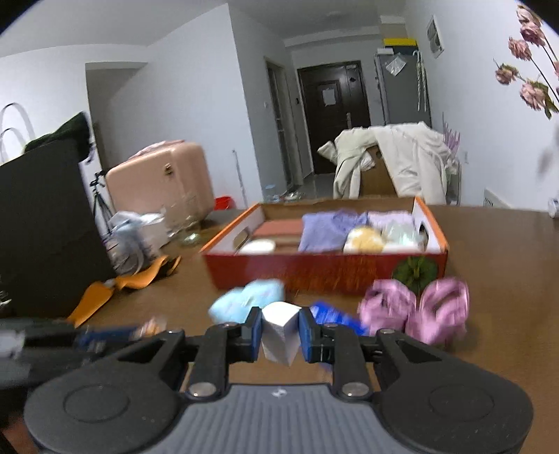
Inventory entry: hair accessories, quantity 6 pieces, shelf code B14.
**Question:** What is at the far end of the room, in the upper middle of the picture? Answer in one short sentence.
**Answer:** It is a dark door.

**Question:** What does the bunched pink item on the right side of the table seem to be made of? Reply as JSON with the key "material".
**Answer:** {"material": "fabric"}

**Question:** What's the depth to point (202, 263)?
**Answer:** 487mm.

**Question:** I'm wondering how far the spot at (281, 332) is from the pink satin scrunchies at (416, 311).
**Answer:** 166mm.

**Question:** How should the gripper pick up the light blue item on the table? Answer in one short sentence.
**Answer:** Pinch a raised fold of it gently and lift slowly, since it looks soft and crumpled.

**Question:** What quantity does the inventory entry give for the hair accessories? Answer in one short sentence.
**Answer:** The entry gives a quantity of 6 pieces.

**Question:** Camera distance of the pink satin scrunchies at (416, 311)?
**Answer:** 224mm.

**Question:** Does the gap between the lens and the box at (325, 269) exceed 700mm? True or false?
**Answer:** False.

